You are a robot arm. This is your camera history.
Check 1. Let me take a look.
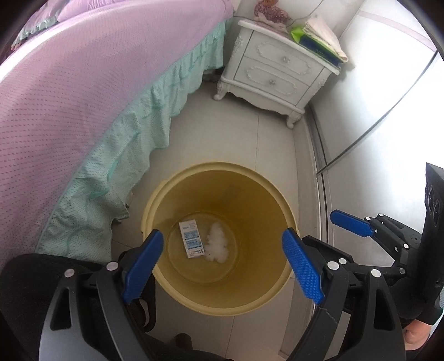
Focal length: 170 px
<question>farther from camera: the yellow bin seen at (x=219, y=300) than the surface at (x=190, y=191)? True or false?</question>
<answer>False.</answer>
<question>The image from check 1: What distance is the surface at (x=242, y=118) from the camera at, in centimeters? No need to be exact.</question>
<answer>84</answer>
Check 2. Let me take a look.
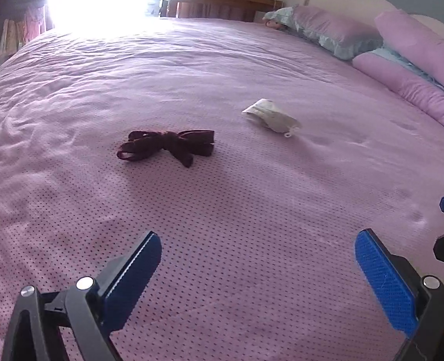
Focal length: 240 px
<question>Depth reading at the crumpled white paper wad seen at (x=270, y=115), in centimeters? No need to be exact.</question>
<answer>34</answer>
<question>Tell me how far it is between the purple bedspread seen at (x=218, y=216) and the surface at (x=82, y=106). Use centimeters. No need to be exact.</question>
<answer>29</answer>
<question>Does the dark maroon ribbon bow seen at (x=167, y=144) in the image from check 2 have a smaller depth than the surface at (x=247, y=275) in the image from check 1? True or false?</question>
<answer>True.</answer>
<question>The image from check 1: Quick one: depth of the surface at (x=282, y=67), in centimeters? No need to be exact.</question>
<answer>61</answer>
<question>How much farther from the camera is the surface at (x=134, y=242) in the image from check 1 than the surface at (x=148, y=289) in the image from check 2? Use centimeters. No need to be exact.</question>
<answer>31</answer>
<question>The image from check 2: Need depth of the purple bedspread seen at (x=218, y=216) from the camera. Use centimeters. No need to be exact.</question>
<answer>22</answer>
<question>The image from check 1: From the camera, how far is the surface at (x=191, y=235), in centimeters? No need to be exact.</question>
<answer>49</answer>
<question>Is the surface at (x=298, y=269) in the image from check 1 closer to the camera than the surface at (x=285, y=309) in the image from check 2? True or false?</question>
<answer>True.</answer>
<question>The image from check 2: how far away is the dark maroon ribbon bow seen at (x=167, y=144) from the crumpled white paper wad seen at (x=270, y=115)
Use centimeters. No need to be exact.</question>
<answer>16</answer>
